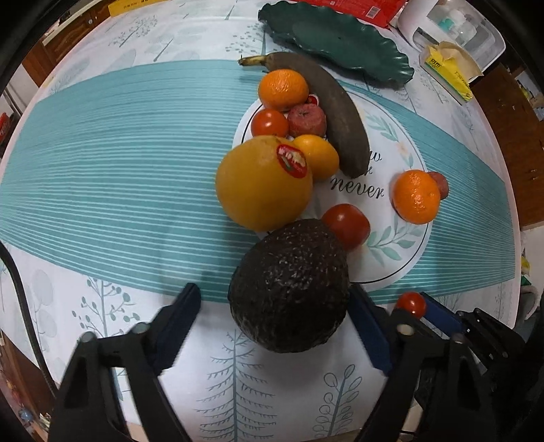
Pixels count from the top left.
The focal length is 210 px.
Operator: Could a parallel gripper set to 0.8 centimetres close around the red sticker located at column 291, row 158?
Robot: Nope.
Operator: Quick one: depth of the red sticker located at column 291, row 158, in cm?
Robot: 9.6 centimetres.
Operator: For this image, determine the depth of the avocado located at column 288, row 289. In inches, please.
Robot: 3.1 inches.
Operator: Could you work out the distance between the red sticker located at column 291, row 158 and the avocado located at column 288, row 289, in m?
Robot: 0.060 metres.
